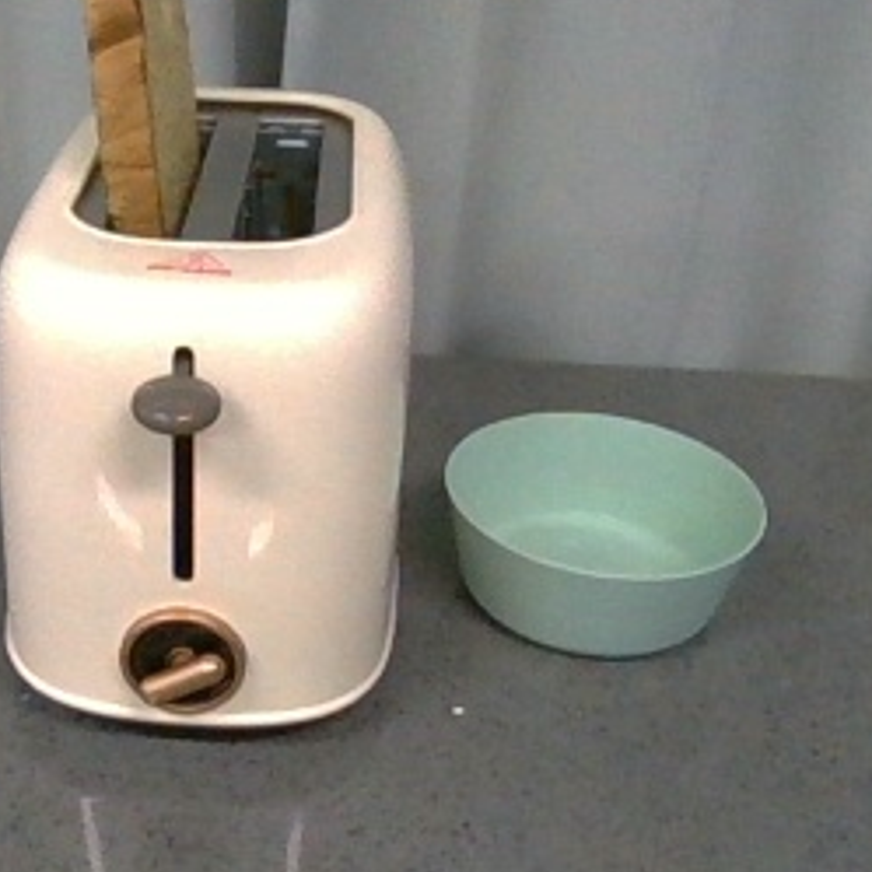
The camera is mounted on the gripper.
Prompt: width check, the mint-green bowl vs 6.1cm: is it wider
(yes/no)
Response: Yes.

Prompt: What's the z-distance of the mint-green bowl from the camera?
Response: About 58.6cm.

